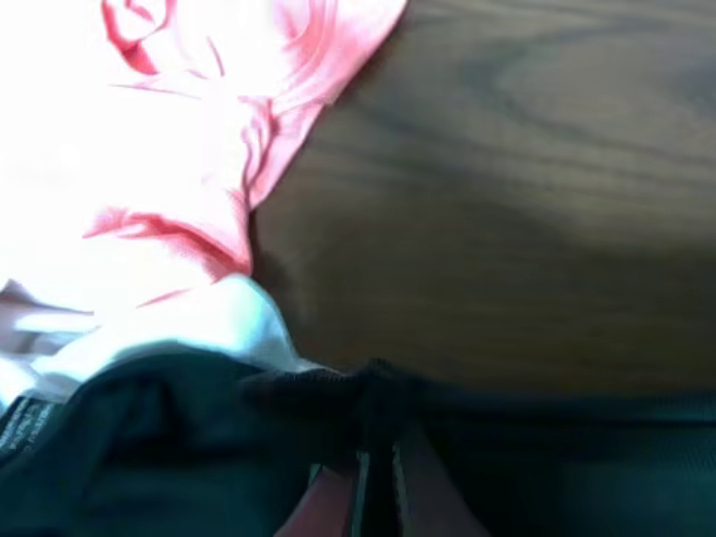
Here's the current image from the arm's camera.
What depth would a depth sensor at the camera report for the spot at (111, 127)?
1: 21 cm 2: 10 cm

1

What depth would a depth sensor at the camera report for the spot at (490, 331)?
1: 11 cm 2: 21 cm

2

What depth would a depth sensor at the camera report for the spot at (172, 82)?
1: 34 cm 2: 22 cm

2

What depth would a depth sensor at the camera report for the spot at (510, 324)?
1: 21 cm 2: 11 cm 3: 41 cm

1

